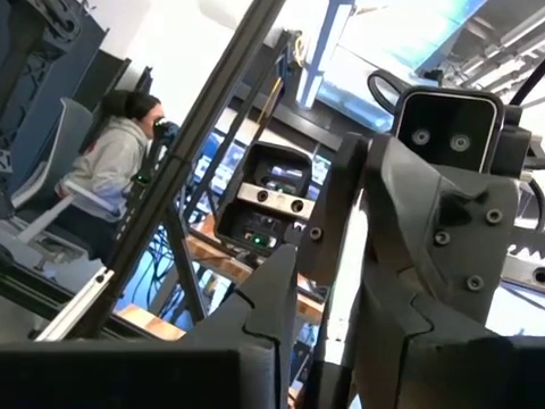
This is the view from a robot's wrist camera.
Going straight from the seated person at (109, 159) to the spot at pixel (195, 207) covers 47.0 cm.
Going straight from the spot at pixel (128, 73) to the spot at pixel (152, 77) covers 20.8 cm.
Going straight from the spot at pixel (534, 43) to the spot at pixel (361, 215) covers 283.5 cm.
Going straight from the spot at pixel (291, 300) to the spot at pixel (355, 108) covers 376.0 cm.
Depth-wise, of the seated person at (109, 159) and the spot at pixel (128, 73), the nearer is the seated person at (109, 159).
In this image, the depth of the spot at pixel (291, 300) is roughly 7.7 cm.
